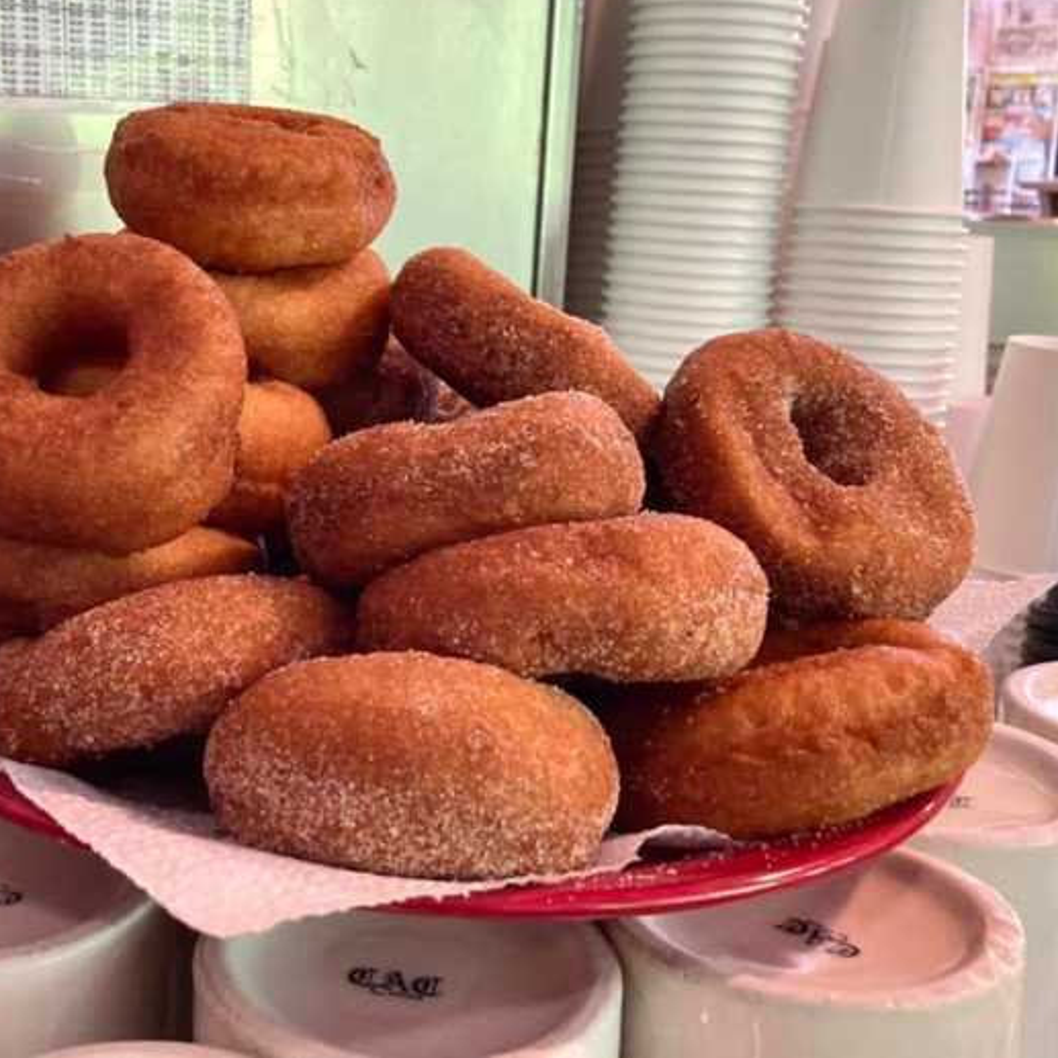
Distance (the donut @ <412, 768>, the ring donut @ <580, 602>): 5.1 cm
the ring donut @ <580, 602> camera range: 44.9 cm
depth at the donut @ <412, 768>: 42.9 cm
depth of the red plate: 42.3 cm
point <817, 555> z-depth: 50.3 cm
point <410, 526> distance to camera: 47.6 cm
